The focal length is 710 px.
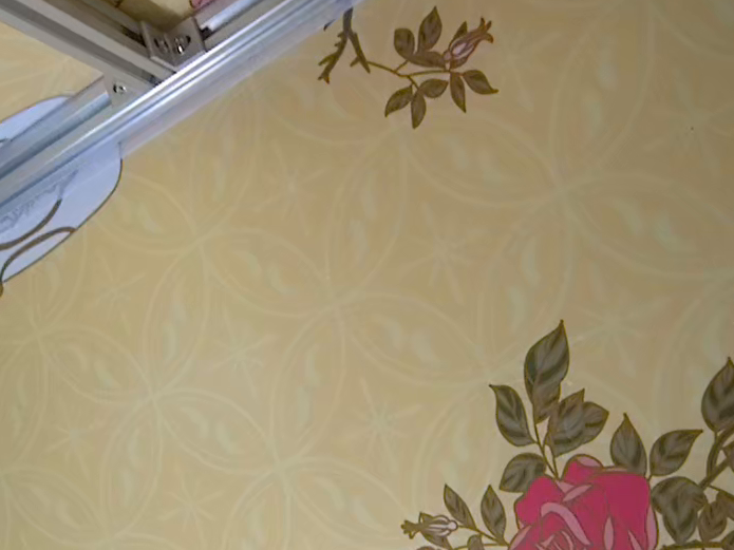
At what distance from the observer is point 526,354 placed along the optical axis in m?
0.492

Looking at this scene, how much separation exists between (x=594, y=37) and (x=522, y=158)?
81 millimetres

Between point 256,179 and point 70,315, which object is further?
point 70,315

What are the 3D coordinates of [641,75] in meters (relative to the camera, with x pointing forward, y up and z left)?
(0.469, 0.114, -0.175)

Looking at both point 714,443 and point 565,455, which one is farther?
point 565,455

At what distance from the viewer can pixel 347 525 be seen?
1.757ft

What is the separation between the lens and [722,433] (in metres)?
0.440

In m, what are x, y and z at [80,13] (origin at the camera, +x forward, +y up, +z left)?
(0.508, 0.157, 0.188)

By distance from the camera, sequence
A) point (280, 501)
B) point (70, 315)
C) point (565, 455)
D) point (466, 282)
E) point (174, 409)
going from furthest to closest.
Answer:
point (70, 315) > point (174, 409) > point (280, 501) > point (466, 282) > point (565, 455)

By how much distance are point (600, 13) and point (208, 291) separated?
13.56 inches

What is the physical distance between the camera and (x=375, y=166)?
543mm

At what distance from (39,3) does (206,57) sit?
132 millimetres

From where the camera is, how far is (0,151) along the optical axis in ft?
2.071

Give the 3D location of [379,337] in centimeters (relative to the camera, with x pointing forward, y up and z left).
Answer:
(53.4, -4.7, -1.1)

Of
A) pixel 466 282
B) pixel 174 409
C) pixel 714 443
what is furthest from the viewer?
pixel 174 409

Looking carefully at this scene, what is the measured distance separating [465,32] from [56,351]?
430 mm

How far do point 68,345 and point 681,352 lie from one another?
1.665 feet

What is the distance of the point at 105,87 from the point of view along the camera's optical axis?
1.966 feet

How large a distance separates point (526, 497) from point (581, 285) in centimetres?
14.3

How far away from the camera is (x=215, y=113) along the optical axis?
0.596 m

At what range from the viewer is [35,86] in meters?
0.576

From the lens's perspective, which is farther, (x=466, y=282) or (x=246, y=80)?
(x=246, y=80)

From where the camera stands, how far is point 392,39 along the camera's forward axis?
21.28 inches
